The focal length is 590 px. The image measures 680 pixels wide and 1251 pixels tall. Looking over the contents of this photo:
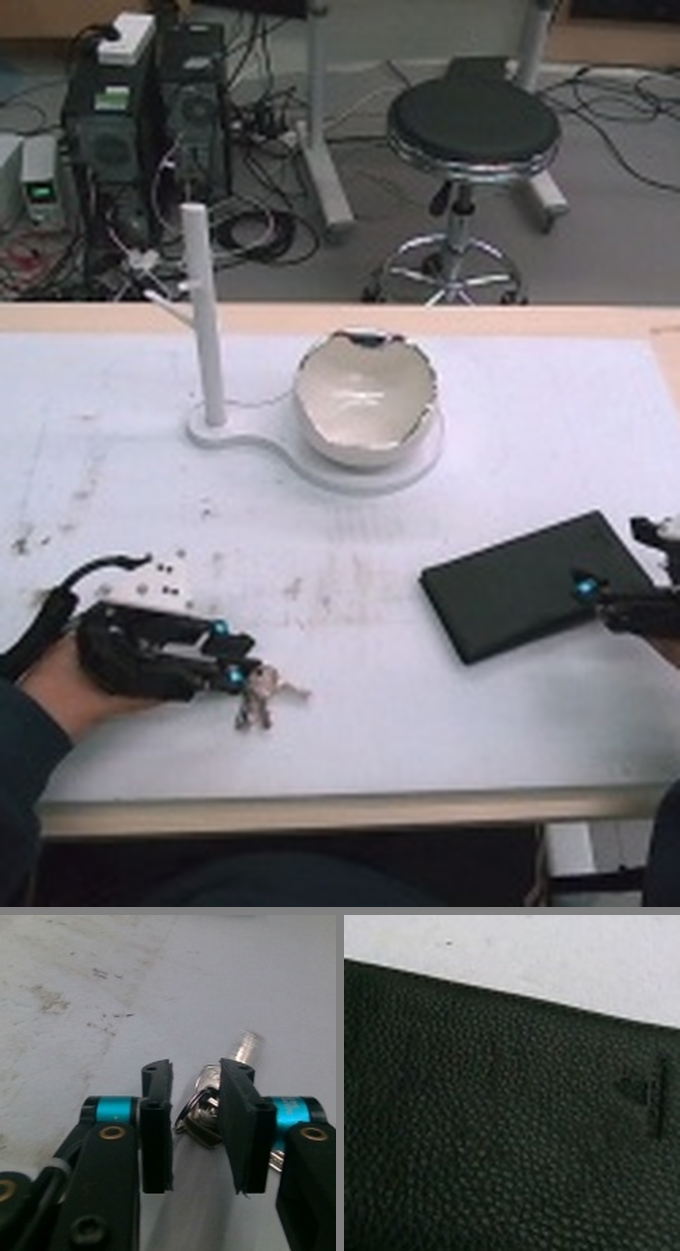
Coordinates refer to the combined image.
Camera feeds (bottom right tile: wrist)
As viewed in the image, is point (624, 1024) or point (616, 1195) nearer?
point (616, 1195)

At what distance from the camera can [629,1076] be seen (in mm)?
159

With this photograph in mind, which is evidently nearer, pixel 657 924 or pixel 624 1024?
pixel 624 1024

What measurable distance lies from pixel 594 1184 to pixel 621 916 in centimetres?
12.3

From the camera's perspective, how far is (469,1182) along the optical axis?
13.7 cm

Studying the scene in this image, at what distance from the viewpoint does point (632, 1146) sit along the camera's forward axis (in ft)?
0.482

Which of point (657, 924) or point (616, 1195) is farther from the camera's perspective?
point (657, 924)

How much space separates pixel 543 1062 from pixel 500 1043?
0.013 m

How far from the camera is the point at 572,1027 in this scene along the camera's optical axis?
168 mm

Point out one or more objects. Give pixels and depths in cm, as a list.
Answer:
- wallet (426, 1154): 13.9 cm

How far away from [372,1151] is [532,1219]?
1.59 inches

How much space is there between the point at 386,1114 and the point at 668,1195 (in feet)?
0.228

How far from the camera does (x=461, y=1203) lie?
0.133 metres

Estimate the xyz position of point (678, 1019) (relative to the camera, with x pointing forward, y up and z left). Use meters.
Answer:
(0.198, 0.021, -0.054)

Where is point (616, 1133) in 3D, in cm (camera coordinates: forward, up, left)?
(14.9, -1.2, -2.5)

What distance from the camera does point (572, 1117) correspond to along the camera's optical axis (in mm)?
150

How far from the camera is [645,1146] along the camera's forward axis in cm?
14.7

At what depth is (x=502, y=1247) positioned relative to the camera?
0.129 m
